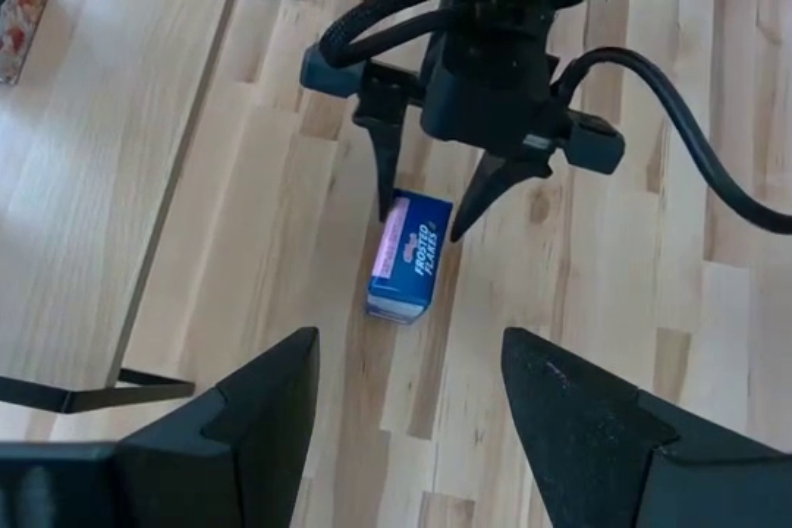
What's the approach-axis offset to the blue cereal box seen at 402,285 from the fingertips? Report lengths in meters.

~0.180 meters

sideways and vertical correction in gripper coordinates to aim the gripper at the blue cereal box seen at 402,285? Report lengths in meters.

0.007 meters right, then 0.056 meters down

